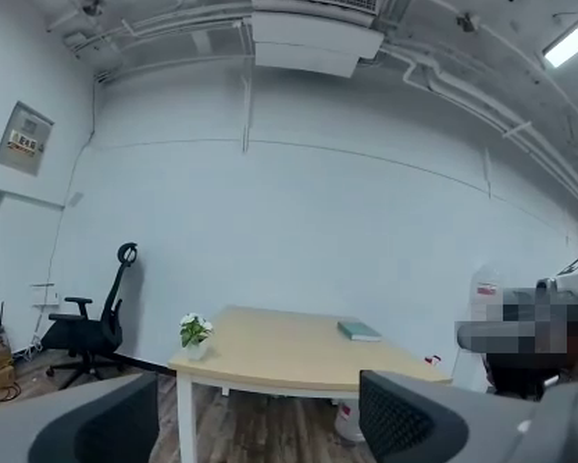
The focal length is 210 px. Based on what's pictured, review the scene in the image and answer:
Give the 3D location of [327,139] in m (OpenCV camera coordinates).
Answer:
(0.322, -0.763, 1.751)

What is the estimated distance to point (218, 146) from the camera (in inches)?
65.42

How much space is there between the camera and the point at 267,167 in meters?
1.667

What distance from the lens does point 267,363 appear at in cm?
57.9

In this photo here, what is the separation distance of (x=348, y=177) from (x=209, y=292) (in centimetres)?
142.7

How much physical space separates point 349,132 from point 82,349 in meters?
2.577

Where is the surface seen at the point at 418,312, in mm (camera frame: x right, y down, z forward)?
(1138, 635, 1603)

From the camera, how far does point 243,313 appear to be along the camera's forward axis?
123.9cm

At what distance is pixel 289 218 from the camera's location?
63.65 inches

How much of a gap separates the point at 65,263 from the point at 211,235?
63.02 inches

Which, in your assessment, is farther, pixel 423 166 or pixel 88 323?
pixel 423 166

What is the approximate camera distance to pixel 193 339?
1.663 feet

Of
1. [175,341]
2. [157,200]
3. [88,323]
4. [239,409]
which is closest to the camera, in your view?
[88,323]

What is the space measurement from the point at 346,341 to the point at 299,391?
49.1cm

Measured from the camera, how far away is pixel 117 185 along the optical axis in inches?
60.67

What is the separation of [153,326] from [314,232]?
5.016 ft

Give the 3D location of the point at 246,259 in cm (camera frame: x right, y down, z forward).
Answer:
(-31.6, 20.4, 154.1)

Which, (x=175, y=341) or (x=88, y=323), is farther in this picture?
(x=175, y=341)

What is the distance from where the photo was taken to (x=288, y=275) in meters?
1.549

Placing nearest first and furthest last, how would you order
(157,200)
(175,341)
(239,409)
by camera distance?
(239,409)
(175,341)
(157,200)

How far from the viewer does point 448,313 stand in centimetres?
163.0

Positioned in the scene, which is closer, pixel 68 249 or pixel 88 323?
pixel 88 323

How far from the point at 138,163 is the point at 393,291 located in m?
2.431
